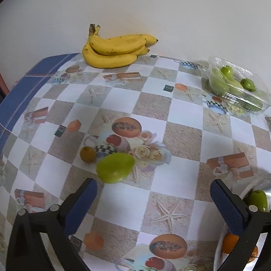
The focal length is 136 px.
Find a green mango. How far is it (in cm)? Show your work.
Pixel: (115, 167)
Endpoints: (109, 154), (122, 180)
Size in the image = √((122 − 109)² + (180 − 154)²) = 29 px
Physical size ≈ 3.8 cm
Depth = focal length × physical size ÷ size in the image = 136 × 3.8 ÷ 29 = 17.8 cm
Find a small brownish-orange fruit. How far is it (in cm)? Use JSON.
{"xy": [87, 154], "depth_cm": 18.3}
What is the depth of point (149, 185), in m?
0.188
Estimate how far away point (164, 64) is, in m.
0.346
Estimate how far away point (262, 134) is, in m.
0.247
